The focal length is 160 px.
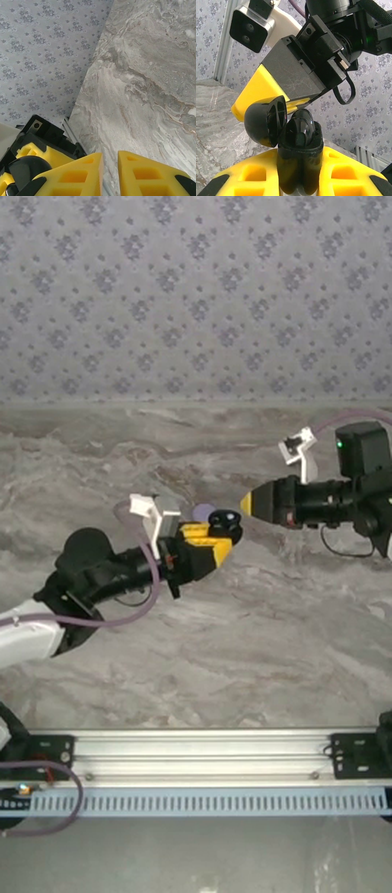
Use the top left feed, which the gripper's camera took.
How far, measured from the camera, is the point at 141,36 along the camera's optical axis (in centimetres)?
48.0

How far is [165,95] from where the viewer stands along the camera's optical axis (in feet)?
1.188

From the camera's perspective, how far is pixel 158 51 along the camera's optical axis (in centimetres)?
41.1

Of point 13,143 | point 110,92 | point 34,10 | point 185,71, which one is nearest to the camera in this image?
point 13,143

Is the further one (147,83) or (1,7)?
(1,7)

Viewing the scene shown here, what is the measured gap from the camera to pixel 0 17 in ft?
1.925

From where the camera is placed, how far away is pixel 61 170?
0.232 ft

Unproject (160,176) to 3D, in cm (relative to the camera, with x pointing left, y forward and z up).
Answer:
(-2.6, 6.3, -3.2)

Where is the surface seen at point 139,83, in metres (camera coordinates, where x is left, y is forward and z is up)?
(-0.118, 0.442, 0.041)

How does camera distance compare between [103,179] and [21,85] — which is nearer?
[103,179]

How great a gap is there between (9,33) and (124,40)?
430 millimetres

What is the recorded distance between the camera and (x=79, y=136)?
26.15 inches

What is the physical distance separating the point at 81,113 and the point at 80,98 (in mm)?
80

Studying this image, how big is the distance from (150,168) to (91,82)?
2.043 feet

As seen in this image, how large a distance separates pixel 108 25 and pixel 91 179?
27.60 inches

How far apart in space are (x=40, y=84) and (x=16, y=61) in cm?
13.5

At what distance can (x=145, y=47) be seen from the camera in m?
0.454

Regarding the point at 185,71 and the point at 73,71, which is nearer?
the point at 185,71

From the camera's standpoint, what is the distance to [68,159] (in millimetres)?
146

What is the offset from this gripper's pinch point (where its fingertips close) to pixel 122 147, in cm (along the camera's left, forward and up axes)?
(-6.2, 34.7, -10.4)

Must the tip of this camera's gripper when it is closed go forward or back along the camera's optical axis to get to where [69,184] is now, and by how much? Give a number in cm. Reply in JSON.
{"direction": "back", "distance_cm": 3.4}

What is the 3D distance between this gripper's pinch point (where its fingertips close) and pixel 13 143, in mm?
131

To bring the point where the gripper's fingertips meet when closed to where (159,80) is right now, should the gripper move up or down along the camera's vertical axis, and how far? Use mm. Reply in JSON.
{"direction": "up", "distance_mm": 79}

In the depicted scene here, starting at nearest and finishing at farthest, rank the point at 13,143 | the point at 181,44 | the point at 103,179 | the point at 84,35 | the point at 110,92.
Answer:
the point at 13,143 < the point at 181,44 < the point at 103,179 < the point at 110,92 < the point at 84,35

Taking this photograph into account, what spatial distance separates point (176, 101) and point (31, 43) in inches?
23.21

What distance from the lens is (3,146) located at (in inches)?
7.02

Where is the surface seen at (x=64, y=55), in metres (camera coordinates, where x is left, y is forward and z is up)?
(0.151, 0.730, 0.191)
